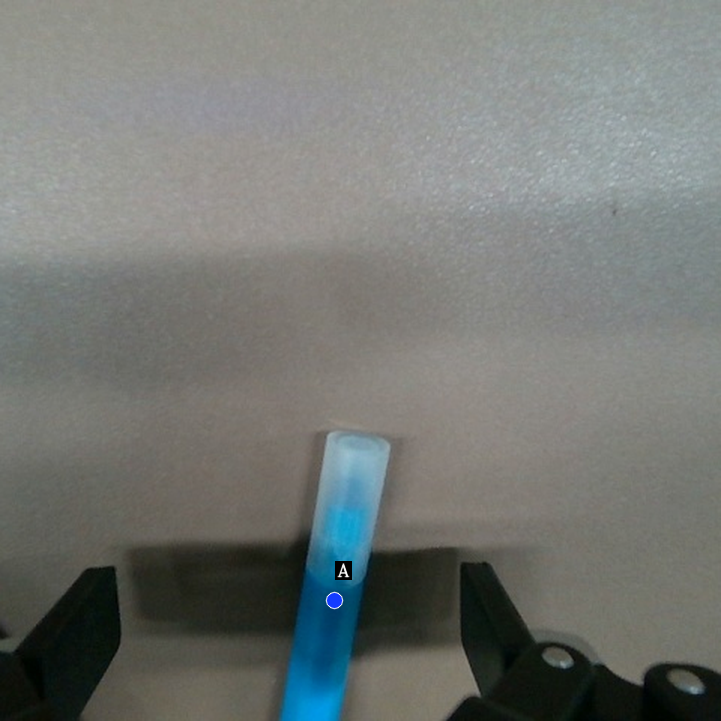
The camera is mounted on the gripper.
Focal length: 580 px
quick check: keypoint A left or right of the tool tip Hmm, right.
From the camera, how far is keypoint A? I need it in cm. Close to 14.0 cm.
